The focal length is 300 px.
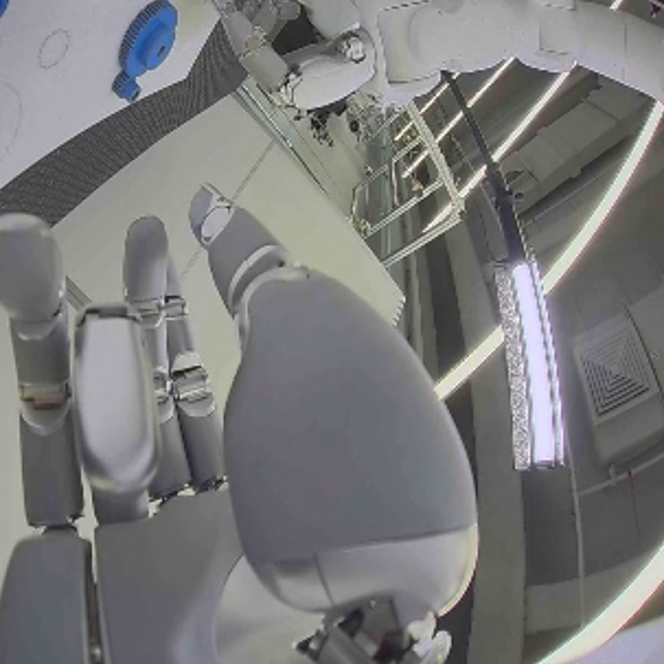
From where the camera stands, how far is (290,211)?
1.125 m

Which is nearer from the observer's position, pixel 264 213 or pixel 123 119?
pixel 123 119

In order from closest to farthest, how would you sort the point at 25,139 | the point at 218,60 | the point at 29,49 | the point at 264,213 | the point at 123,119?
the point at 29,49, the point at 25,139, the point at 123,119, the point at 218,60, the point at 264,213

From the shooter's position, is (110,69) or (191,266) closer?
(110,69)

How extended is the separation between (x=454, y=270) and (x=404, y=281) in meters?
0.502

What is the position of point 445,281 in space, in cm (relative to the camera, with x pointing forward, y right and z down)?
(273.4, 108.2, -35.9)

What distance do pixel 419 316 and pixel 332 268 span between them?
151.4 centimetres

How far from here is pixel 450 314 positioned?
8.491 ft

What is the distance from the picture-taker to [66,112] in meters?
0.137

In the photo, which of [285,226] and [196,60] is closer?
[196,60]

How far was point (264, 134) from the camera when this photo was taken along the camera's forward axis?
1.064 m

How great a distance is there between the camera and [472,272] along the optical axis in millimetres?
2570

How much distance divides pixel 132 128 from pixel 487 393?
94.53 inches

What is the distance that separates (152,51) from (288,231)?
0.958 m

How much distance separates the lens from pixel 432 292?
9.137 feet

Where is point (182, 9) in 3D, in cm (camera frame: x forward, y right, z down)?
(18.5, -12.0, -24.4)

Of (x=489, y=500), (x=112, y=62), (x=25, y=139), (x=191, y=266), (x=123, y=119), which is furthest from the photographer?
(x=489, y=500)

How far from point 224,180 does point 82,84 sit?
895 millimetres

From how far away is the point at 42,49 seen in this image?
78mm

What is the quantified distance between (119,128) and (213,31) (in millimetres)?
164

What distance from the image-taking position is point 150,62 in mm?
172

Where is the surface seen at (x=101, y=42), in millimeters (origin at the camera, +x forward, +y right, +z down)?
(123, -149, -168)

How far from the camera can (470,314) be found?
96.66 inches
